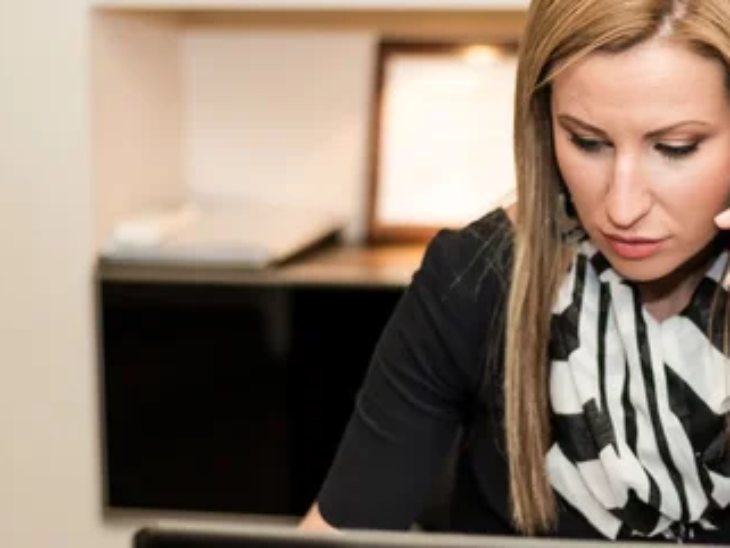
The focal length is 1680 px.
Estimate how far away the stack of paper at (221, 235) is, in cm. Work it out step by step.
Edges: (109, 235), (337, 233)
Physical size ~ 35.7 cm
Apparent size = sqrt((337 - 109)**2 + (235 - 233)**2) = 228 px
Depth = focal length * physical size / apparent size = 1680 * 35.7 / 228 = 263.1 cm
